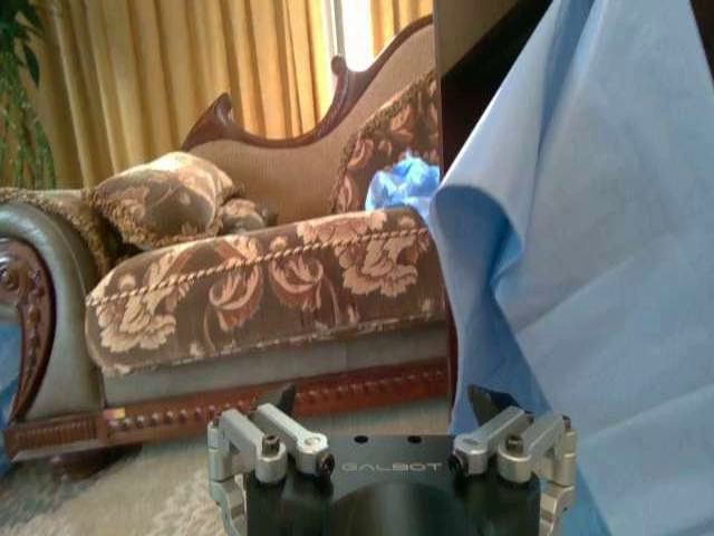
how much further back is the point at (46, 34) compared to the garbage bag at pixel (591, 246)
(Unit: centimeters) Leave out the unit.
201.4

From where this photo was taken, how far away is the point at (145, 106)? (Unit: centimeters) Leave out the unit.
234.0

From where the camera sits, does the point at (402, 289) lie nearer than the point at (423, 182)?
yep

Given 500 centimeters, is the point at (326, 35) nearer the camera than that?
yep

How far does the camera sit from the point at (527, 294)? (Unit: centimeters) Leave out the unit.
19.9

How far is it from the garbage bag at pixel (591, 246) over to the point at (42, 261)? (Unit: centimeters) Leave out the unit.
118.1

